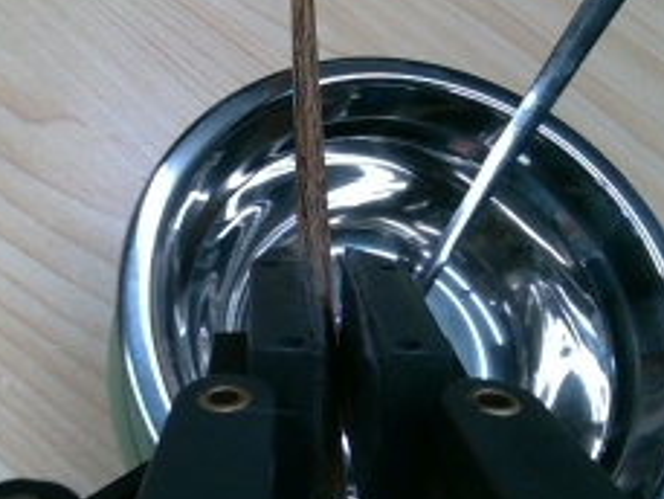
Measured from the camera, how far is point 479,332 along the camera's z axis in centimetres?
19.0

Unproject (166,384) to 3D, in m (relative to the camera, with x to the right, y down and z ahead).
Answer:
(-0.033, 0.027, 0.121)

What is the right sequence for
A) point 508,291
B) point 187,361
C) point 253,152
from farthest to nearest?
point 508,291
point 253,152
point 187,361

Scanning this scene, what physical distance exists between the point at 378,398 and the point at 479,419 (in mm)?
13

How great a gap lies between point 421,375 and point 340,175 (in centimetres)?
11.3

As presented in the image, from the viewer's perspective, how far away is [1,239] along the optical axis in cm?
17.6

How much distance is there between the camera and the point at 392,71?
0.566 feet

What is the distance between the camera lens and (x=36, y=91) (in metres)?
0.20

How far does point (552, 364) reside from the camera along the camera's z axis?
0.18 metres

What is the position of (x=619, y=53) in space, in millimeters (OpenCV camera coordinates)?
(120, -82, 281)

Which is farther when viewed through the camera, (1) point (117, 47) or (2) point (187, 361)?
(1) point (117, 47)

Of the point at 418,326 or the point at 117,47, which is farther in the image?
the point at 117,47

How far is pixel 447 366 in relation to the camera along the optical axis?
0.252ft

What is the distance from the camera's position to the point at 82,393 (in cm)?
16.3

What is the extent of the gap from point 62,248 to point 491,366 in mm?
130

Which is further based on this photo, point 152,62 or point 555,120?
point 152,62

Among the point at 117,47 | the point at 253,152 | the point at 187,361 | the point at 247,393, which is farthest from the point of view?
the point at 117,47

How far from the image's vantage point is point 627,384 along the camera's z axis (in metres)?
0.16

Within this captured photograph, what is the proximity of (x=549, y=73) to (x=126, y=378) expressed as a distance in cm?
13.2

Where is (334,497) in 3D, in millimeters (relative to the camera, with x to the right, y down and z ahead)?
(0, 35, 88)

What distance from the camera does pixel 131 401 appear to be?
0.393ft

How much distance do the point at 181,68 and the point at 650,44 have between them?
20.3cm
